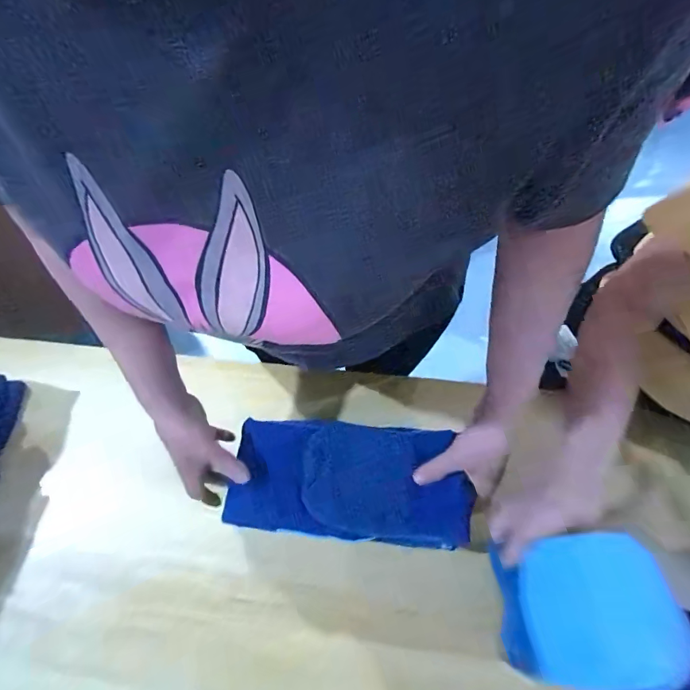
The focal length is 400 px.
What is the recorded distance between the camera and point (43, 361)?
2.195 feet

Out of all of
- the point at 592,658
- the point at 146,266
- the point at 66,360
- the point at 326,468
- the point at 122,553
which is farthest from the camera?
the point at 66,360

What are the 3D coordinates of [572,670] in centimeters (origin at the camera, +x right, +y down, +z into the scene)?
(20.4, 29.1, 36.4)

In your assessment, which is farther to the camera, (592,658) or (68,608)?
(68,608)

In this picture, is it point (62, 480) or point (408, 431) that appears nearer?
point (408, 431)

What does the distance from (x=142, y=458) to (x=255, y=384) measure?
9.93 inches

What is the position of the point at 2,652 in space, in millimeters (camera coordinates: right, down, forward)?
(-429, 384, 508)

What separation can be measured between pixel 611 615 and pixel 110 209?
503 mm

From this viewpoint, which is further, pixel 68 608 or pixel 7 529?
pixel 7 529

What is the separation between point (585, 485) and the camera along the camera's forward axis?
403mm

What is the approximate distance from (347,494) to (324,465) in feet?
0.146

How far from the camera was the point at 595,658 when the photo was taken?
36.1 centimetres

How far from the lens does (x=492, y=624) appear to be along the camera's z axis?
56.1 cm

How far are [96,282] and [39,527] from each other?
0.552m

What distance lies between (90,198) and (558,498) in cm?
46.9

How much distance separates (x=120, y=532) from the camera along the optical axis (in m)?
0.627

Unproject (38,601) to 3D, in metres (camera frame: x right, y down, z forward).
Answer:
(-0.409, 0.341, 0.538)

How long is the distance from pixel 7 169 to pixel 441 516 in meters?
0.461

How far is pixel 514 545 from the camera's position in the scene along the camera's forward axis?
1.387 feet

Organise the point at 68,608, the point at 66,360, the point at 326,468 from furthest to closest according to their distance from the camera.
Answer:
the point at 66,360
the point at 68,608
the point at 326,468

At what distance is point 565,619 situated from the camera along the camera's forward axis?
0.380 metres

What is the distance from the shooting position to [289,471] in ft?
1.606

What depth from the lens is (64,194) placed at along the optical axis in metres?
0.187
